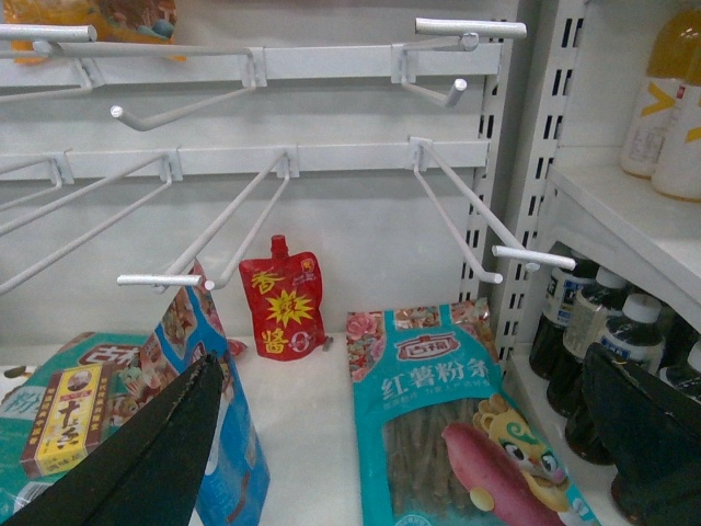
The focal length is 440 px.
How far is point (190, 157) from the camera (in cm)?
48.2
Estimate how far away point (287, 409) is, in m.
0.517
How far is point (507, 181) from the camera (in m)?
0.578
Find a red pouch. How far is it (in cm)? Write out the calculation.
Position in the image: (280, 284)
Edges: (249, 305), (321, 289)
Apparent size = √((321 - 249)² + (305 - 289)²) = 74 px
Actual size ≈ 9.1 cm
Distance from the camera = focal length · actual size / apparent size = 440 · 9.1 / 74 = 54.1 cm
